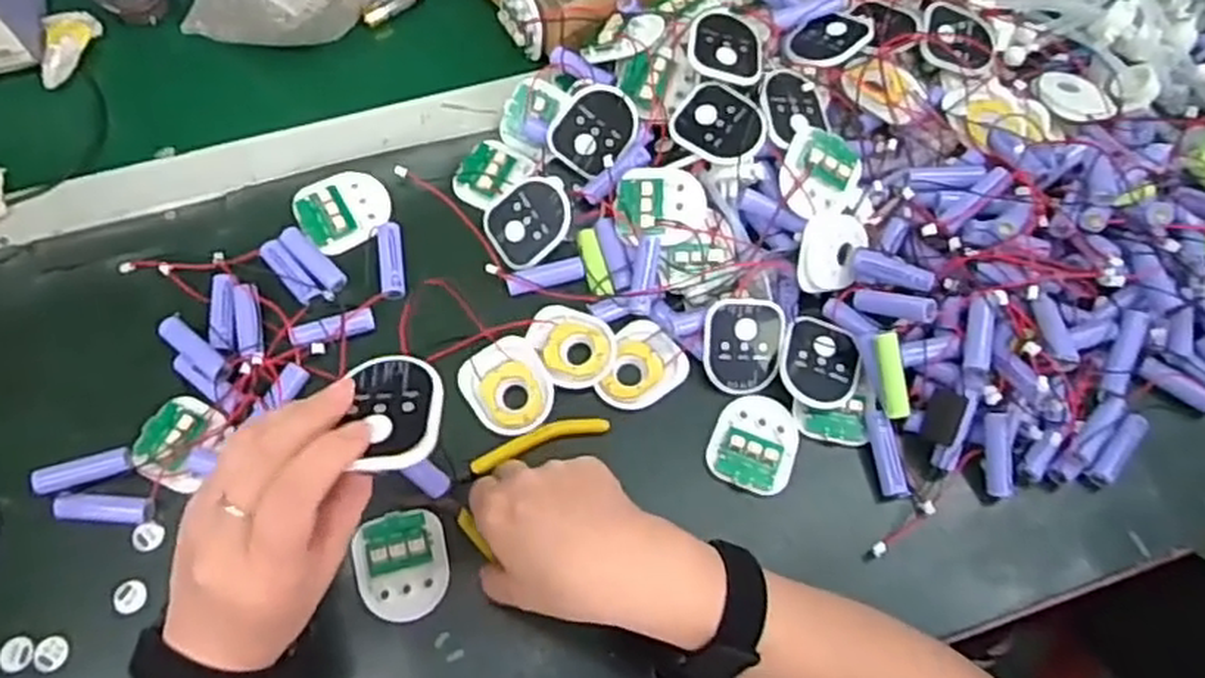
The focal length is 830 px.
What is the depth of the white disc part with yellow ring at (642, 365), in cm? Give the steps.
Edge pixels: (604, 402), (669, 337)
Actual size ≈ 5.7 cm
Size in pixels = sqrt((669 - 604)^2 + (402 - 337)^2) = 92 px
Depth = focal length * actual size / size in pixels = 830 * 5.7 / 92 = 51.4 cm
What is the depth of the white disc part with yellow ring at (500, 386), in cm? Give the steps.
Edge pixels: (484, 347), (536, 428)
Actual size ≈ 5.8 cm
Size in pixels = sqrt((536 - 484)^2 + (428 - 347)^2) = 96 px
Depth = focal length * actual size / size in pixels = 830 * 5.8 / 96 = 50.1 cm
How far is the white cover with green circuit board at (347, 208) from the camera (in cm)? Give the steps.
Edge pixels: (300, 229), (387, 189)
Actual size ≈ 6.3 cm
Size in pixels = sqrt((387 - 300)^2 + (229 - 189)^2) = 96 px
Depth = focal length * actual size / size in pixels = 830 * 6.3 / 96 = 54.5 cm
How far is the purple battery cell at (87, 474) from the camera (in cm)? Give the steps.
Edge pixels: (30, 486), (129, 459)
Actual size ≈ 5.9 cm
Size in pixels = sqrt((129 - 30)^2 + (486 - 459)^2) = 103 px
Depth = focal length * actual size / size in pixels = 830 * 5.9 / 103 = 47.5 cm
